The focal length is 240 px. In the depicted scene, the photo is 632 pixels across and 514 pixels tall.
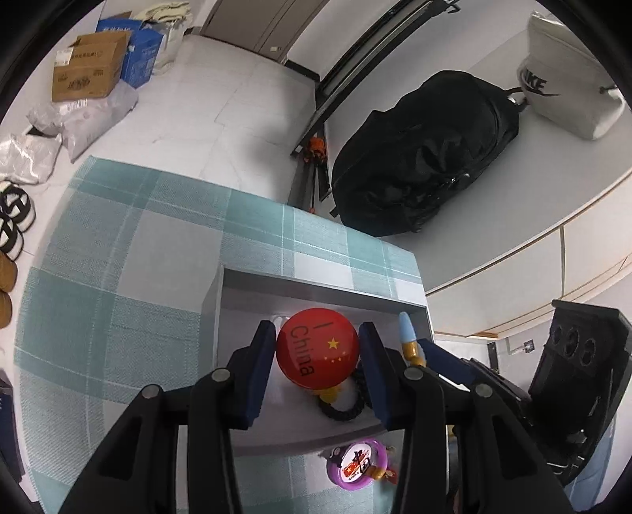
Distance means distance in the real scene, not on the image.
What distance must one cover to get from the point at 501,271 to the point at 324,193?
0.710 m

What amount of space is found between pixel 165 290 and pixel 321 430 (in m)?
0.160

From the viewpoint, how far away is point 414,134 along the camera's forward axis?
0.369m

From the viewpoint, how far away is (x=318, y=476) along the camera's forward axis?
143mm

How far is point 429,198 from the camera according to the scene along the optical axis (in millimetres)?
407

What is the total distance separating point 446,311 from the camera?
2.028ft

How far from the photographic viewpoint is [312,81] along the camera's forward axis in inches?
69.31

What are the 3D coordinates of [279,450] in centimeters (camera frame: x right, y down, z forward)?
(-1.8, 9.1, 9.8)

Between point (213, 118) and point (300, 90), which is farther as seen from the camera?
point (300, 90)

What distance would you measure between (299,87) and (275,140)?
0.955 meters

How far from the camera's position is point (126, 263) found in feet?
0.447

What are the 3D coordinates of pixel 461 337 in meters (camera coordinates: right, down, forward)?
(0.730, 0.337, 1.022)

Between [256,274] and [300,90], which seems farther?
[300,90]

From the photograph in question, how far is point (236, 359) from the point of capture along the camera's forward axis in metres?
0.089

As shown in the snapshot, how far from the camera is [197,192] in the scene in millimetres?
196

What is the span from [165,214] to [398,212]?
40.5 cm

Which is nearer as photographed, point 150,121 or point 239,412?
point 239,412

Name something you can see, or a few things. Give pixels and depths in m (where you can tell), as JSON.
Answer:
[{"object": "white bag", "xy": [569, 99]}, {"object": "checked green cloth", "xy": [119, 301], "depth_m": 0.124}, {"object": "round red badge", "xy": [317, 353], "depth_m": 0.112}, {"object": "open grey box", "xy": [324, 291], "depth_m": 0.156}, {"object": "big black bag", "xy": [419, 158], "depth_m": 0.365}]
